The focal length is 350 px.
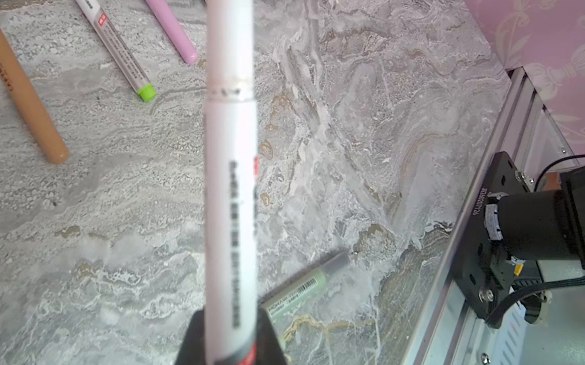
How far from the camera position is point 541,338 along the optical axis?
17.96 inches

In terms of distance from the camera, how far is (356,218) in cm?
30.7

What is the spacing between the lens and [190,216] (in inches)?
8.34

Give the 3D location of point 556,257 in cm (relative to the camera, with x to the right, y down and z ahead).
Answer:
(23.9, 6.0, 38.3)

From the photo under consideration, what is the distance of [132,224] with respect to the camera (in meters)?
0.189

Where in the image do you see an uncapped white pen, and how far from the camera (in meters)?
[228,147], 0.061 meters

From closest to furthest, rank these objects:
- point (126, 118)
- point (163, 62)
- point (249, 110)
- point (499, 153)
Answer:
point (249, 110) → point (126, 118) → point (163, 62) → point (499, 153)

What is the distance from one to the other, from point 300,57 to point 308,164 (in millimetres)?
89

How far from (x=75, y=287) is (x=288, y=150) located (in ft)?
0.544

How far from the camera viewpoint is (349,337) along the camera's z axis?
0.280 m

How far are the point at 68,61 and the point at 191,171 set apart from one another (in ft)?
0.313

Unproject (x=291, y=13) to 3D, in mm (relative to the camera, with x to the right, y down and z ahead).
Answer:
(-1, -143, 300)

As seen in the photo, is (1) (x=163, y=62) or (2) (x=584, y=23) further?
(2) (x=584, y=23)

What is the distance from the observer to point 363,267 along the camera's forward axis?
0.301 metres

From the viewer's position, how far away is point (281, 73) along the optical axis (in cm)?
28.0

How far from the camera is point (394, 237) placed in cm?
33.2

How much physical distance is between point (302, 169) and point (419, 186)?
14.8 cm

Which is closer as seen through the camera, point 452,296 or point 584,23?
point 452,296
